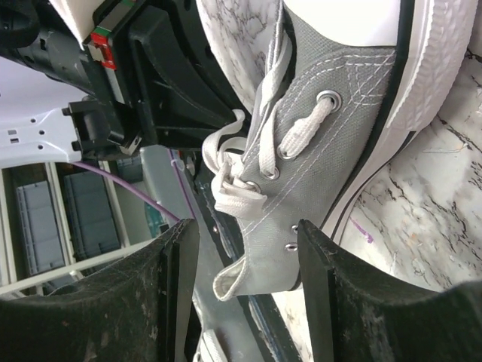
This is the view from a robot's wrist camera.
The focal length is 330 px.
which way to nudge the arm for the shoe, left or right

Right!

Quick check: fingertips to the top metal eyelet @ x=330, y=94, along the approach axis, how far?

About 2.1cm along the axis.

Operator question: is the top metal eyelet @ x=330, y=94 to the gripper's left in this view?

nope

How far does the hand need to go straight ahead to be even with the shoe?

That'd be 1.8cm.

